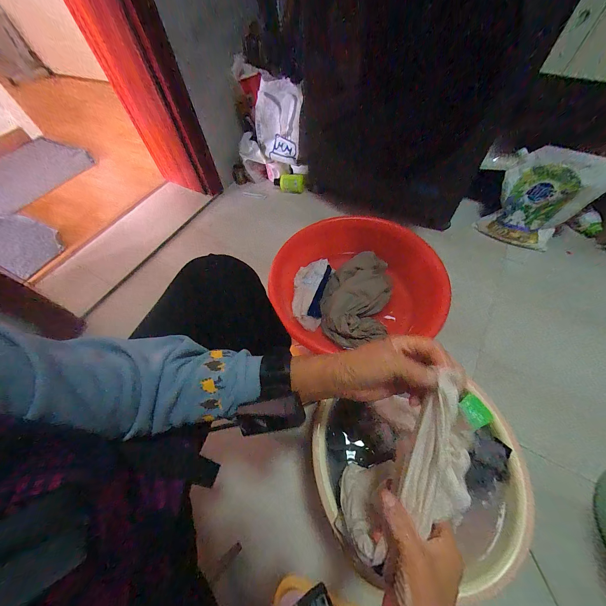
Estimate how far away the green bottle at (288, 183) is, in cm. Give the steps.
Edges: (274, 182), (305, 184)
Physical size ≈ 14.2 cm
Size in the image = √((305 − 274)² + (184 − 182)²) = 31 px
Focal length ≈ 260 px
Distance = focal length × physical size ÷ size in the image = 260 × 14.2 ÷ 31 = 119.1 cm
